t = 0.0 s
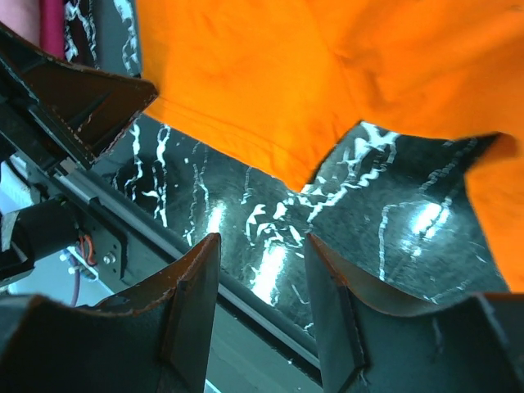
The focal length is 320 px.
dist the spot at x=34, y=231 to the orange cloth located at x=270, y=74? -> About 32.2 cm
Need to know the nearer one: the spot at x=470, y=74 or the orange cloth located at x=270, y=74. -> The spot at x=470, y=74
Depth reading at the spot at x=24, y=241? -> About 34.1 cm
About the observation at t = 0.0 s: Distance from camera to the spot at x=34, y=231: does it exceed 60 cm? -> Nope
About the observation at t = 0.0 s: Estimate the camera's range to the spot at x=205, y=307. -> About 11.1 cm
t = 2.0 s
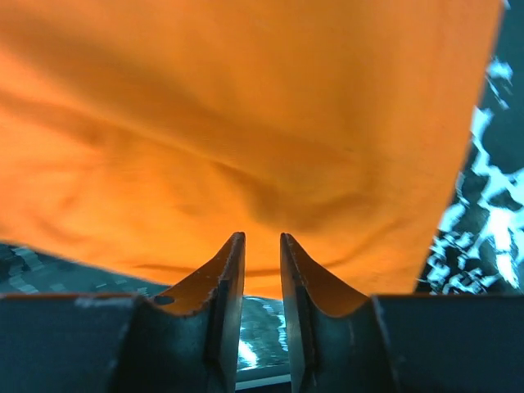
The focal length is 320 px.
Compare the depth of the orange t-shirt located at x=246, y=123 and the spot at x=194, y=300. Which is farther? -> The orange t-shirt located at x=246, y=123
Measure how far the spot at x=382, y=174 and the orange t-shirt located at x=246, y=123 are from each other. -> About 6.7 cm
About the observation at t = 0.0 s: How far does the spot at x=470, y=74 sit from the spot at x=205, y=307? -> About 14.2 cm
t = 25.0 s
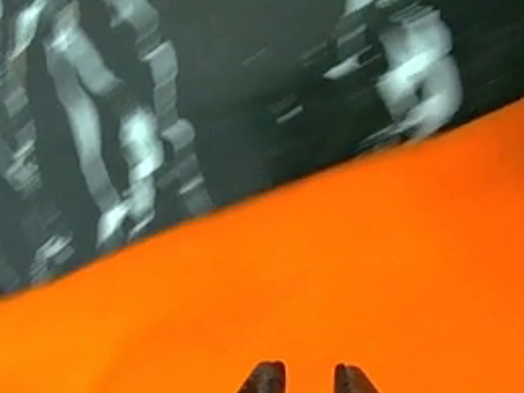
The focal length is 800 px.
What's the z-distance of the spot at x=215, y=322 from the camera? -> About 25.6 cm
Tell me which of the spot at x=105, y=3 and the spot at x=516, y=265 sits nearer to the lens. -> The spot at x=516, y=265
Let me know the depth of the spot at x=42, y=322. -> About 32.3 cm
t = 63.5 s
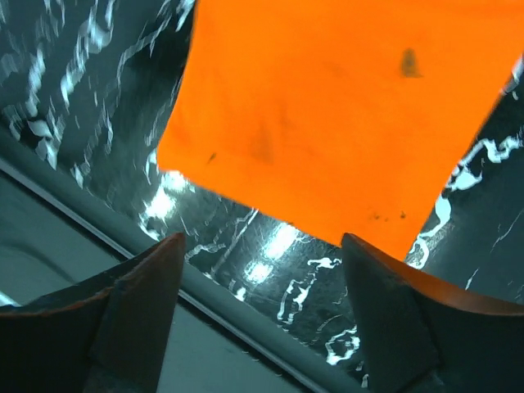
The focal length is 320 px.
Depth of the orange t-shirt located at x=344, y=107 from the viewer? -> About 22.5 cm
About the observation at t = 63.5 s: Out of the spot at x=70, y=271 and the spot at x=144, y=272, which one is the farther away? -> The spot at x=70, y=271
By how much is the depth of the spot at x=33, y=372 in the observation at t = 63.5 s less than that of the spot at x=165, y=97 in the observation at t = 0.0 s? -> 19.2 cm
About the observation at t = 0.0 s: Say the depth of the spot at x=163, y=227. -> About 32.6 cm
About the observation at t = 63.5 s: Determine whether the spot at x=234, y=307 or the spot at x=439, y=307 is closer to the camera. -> The spot at x=439, y=307
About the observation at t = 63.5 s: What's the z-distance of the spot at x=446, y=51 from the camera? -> About 20.9 cm
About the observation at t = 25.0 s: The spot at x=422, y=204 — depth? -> About 19.5 cm
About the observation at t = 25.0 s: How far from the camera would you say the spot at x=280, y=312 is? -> About 23.5 cm
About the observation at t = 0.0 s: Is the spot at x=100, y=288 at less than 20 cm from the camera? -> Nope
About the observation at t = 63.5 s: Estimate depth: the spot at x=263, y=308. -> About 30.1 cm
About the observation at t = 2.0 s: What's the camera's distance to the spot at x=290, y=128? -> About 14.0 cm
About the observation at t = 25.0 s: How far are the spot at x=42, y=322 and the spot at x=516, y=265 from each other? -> About 20.8 cm
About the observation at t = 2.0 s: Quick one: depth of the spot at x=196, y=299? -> About 7.6 cm
